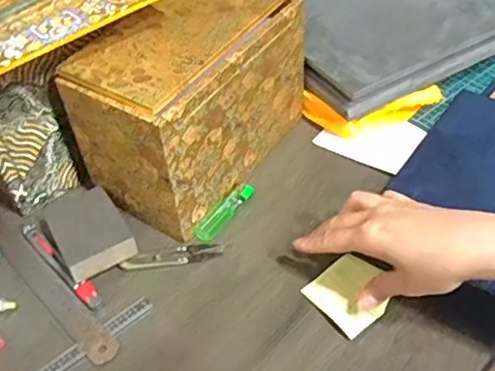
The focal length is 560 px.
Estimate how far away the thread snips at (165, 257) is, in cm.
56.5
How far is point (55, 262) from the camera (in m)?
0.567
